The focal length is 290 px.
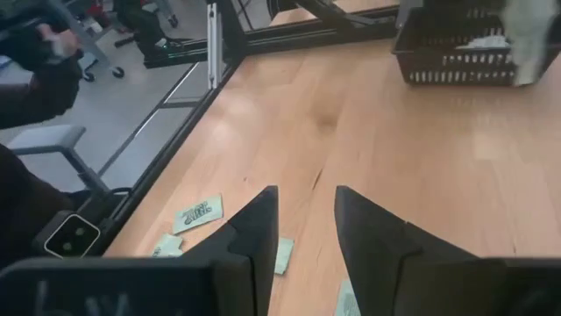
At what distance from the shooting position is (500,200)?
23.2cm

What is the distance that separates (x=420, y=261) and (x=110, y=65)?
178.63 inches

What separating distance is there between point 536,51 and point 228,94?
0.41 meters

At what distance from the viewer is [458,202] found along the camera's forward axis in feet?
0.80

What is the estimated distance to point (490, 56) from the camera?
28.9 cm

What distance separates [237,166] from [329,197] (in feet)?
0.43

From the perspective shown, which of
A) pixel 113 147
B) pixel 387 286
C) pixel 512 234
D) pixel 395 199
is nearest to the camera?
pixel 387 286

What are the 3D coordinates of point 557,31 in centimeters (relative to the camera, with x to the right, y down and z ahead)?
(25.3, -11.3, 25.6)

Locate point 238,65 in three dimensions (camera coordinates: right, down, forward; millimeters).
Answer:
(-79, -181, 568)

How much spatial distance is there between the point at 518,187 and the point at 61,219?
450 mm

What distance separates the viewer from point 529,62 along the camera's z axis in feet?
0.91

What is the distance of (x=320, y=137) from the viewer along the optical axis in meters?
0.35

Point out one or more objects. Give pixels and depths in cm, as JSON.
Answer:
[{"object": "black bin", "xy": [456, 48], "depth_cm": 29.9}]

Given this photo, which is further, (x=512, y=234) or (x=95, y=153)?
(x=95, y=153)

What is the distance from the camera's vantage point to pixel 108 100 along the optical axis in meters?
3.11

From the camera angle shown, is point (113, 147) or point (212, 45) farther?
point (113, 147)

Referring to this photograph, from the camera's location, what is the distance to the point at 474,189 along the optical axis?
9.65 inches

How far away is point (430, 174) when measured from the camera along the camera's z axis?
26.9cm
